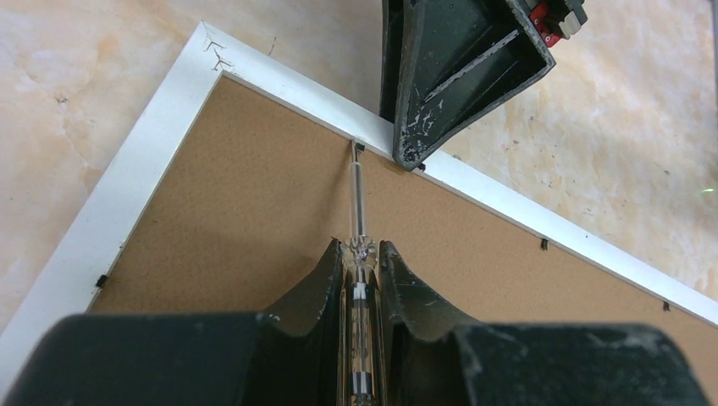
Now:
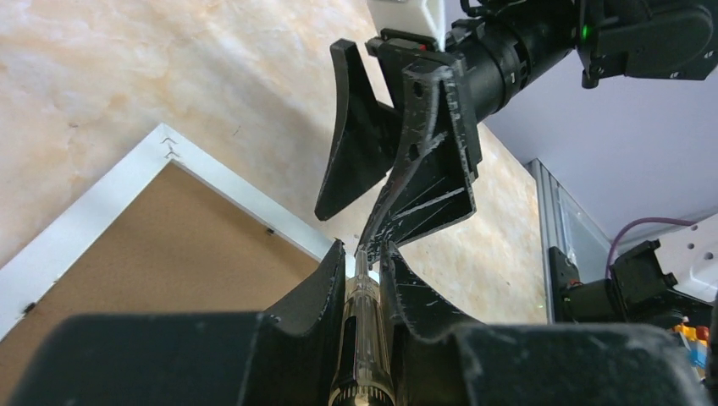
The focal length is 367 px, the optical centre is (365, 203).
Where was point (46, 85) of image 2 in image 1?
[10, 50]
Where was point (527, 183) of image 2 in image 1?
[697, 11]
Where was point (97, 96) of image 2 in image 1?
[79, 47]
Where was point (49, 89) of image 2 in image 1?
[15, 54]
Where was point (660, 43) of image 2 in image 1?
moved
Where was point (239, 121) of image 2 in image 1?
[272, 30]
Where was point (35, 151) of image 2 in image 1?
[28, 149]
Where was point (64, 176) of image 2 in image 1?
[73, 172]
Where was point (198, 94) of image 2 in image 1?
[209, 4]
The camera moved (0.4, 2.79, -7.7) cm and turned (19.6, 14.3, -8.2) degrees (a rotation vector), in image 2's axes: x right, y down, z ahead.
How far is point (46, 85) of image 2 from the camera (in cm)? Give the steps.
Match in image 1: (10, 50)
Lens distortion: small
Without the rotation = (10, 50) rotated by (-19.6, -14.3, 8.2) degrees = (-135, 95)
Disparity in x = -135 - 46 = -181 px
Pixels from centre = -135 - 365 = -500 px
Depth = (focal length · move right - pixels from centre · move ahead) / disparity = (367 · 0.4 - (-500) · (-7.7)) / (-181) = (146.8 - 3850) / (-181) = -3703.2 / (-181) = 20.5 cm
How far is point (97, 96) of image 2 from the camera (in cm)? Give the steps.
Match in image 1: (79, 47)
Lens distortion: small
Without the rotation = (79, 47) rotated by (-19.6, -14.3, 8.2) degrees = (-36, 111)
Disparity in x = -36 - 97 = -133 px
Pixels from centre = -36 - 365 = -401 px
Depth = (focal length · move right - pixels from centre · move ahead) / disparity = (367 · 0.4 - (-401) · (-7.7)) / (-133) = (146.8 - 3087.7) / (-133) = -2940.9 / (-133) = 22.1 cm
